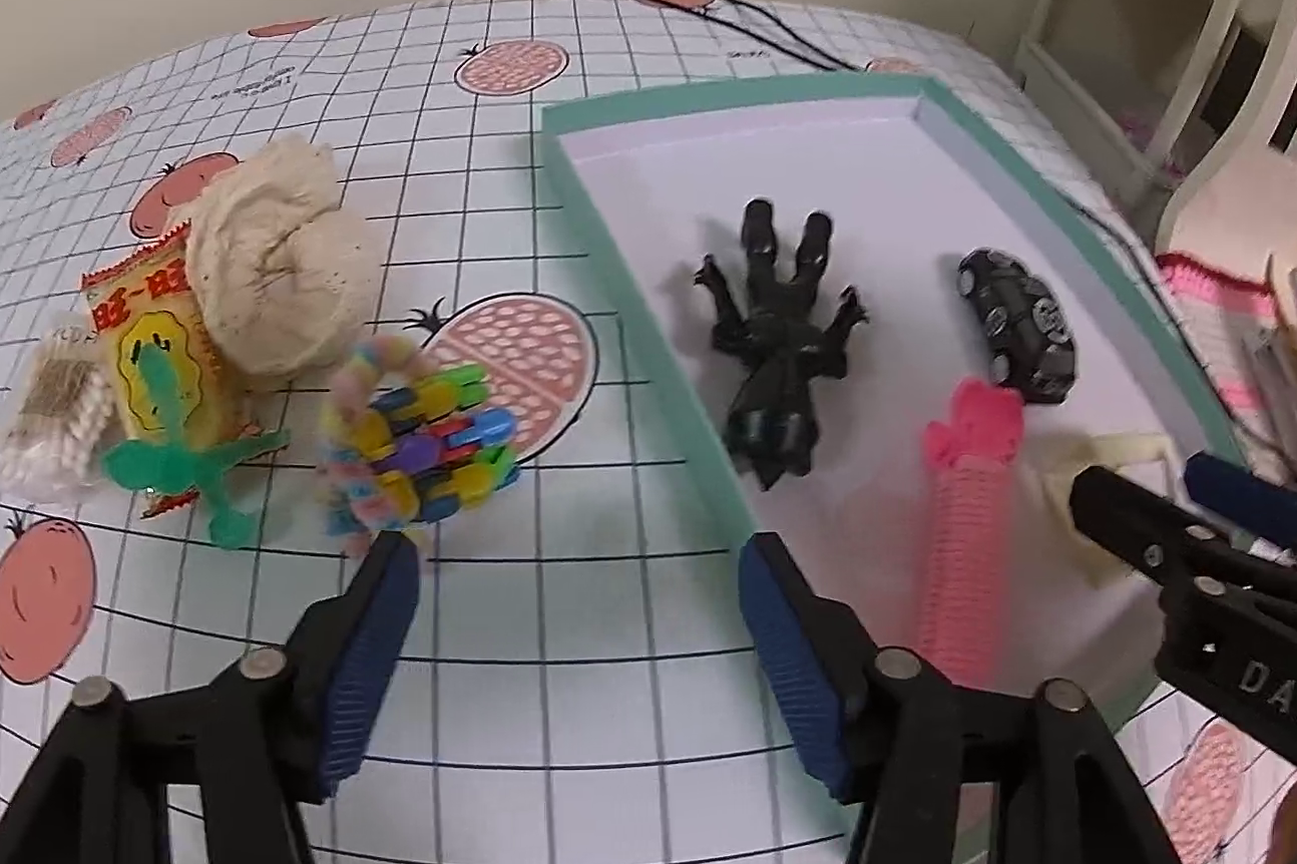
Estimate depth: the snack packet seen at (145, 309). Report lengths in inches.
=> Approximately 6.6 inches.
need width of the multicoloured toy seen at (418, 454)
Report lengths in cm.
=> Approximately 4.9 centimeters.
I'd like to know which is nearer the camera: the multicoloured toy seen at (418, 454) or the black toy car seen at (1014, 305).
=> The multicoloured toy.
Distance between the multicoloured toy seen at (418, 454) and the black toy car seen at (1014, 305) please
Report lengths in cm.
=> Approximately 21.0 centimeters.
